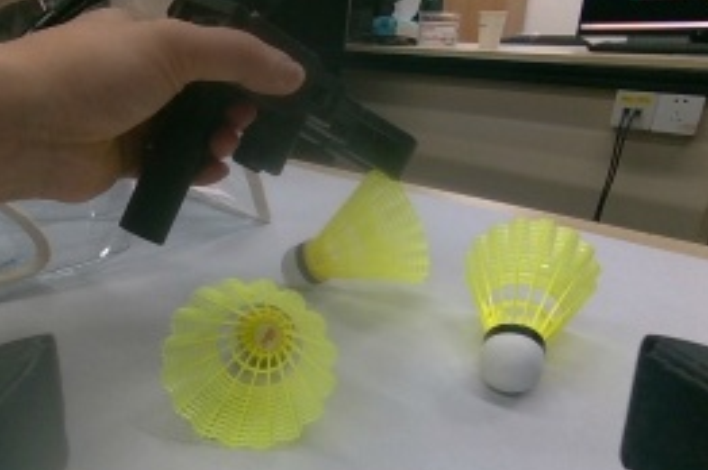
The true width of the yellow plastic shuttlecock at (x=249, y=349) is 6.4cm.
